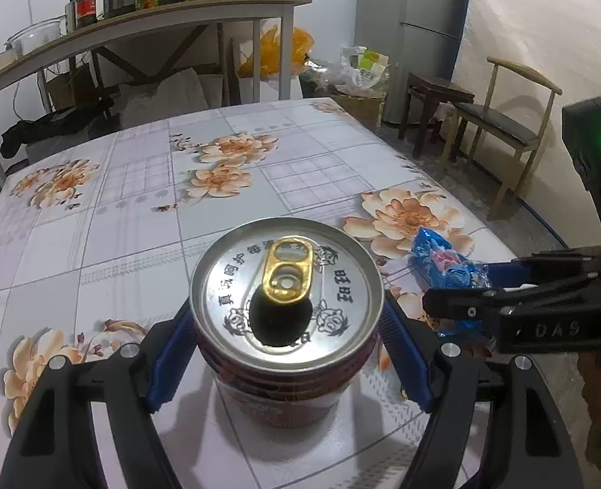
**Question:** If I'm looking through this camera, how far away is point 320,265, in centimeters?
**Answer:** 9.5 cm

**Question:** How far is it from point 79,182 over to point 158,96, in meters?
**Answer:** 0.956 m

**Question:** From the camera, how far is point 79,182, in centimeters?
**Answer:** 28.4 cm

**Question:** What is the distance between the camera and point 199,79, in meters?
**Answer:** 1.101 m

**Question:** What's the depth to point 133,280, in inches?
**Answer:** 7.2 in

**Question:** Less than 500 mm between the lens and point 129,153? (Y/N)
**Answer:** Y

